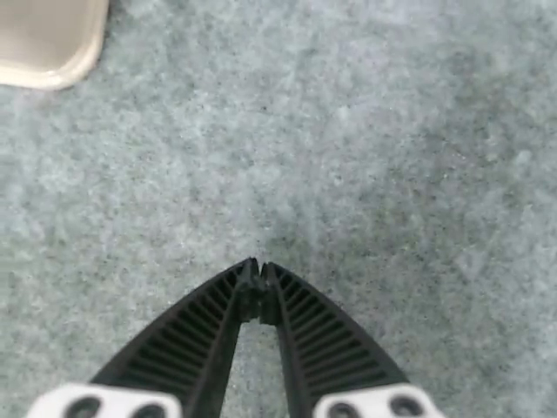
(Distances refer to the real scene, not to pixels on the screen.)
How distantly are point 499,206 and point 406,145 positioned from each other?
1.48 inches

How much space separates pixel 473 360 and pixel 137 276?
118mm

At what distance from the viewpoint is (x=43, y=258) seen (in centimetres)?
14.2

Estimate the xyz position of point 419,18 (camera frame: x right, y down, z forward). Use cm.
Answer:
(5.1, -6.6, 14.1)

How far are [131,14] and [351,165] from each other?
3.84 inches

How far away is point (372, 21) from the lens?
142 mm

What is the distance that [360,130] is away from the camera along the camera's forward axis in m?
0.140

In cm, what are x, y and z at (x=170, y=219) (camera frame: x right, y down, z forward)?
(-3.7, 0.5, 14.1)

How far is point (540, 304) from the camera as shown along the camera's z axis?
133 mm

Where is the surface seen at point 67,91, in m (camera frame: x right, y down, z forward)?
(-0.076, -0.042, 0.146)

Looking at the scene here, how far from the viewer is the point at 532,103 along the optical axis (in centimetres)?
13.8

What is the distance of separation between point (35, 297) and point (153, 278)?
0.043 metres

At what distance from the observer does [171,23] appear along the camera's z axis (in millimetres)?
145

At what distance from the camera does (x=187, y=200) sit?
0.462 ft

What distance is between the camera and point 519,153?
137 millimetres

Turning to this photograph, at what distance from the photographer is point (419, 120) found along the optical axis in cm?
13.9

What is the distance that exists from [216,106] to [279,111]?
2.3 centimetres

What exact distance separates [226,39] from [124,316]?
0.105m
